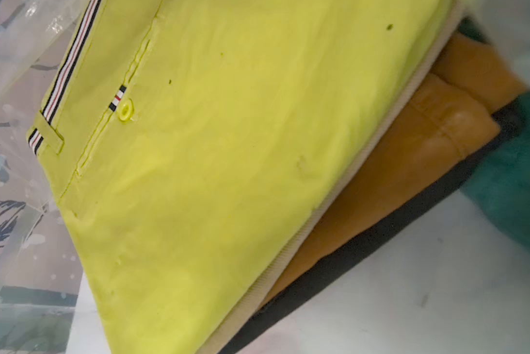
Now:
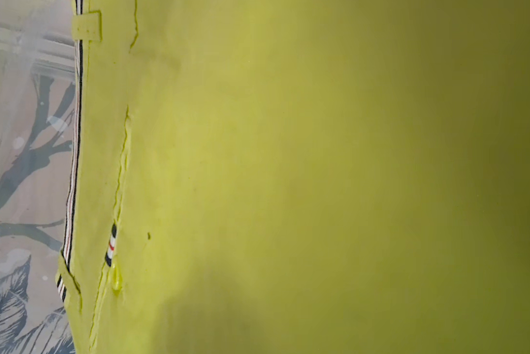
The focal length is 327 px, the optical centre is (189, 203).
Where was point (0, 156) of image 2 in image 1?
out of view
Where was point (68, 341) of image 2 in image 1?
out of view
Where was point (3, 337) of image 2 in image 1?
out of view
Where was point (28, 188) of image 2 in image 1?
out of view
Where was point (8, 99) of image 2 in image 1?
out of view
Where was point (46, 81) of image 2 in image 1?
out of view
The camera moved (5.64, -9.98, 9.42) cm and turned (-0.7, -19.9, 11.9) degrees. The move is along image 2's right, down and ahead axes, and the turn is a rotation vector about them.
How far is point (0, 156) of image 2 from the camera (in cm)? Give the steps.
Same point in image 1: out of view, so can't triangulate
Depth: about 48.9 cm
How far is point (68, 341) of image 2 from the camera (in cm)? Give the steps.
Same point in image 1: out of view, so can't triangulate
Depth: about 47.3 cm
